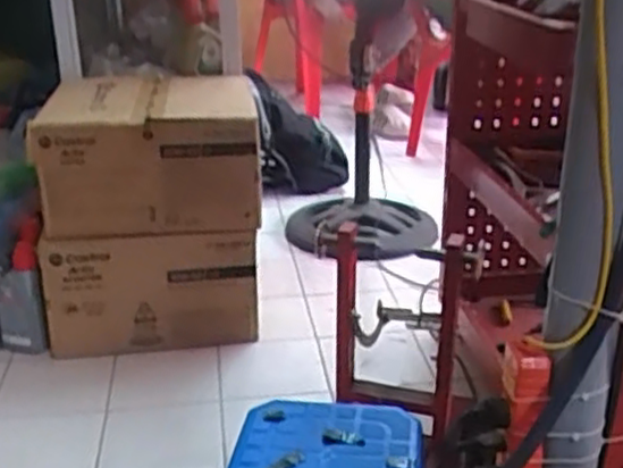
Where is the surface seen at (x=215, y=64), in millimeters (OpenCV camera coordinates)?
(-237, -417, 2022)

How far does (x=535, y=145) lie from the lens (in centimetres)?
160.0

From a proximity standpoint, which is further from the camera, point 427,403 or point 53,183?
point 53,183

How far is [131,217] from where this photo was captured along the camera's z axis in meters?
1.60

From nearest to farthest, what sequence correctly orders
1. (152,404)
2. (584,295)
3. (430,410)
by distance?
(584,295) < (430,410) < (152,404)

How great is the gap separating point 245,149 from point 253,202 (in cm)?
12.2

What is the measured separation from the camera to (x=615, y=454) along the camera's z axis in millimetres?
1083

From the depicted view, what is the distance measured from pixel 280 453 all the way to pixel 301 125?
1855 millimetres

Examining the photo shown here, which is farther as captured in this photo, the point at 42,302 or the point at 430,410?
the point at 42,302

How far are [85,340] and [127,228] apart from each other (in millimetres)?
263

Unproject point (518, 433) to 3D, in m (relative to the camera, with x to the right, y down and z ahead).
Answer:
(0.230, 0.221, 0.903)

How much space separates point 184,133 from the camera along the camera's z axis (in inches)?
61.59

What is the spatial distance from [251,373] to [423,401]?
528 millimetres

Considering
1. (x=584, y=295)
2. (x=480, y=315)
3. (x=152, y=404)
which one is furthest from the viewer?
(x=480, y=315)

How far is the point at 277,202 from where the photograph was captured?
8.410 feet

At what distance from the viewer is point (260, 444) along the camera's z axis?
37.70 inches

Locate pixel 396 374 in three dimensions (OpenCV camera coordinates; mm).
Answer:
(171, 281, 1640)

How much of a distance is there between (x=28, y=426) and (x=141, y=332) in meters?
0.30

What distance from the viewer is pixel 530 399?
896mm

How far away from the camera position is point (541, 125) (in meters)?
1.54

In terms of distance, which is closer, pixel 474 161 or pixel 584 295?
pixel 584 295

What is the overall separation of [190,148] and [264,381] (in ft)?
1.66

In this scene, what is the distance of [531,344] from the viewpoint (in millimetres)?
878
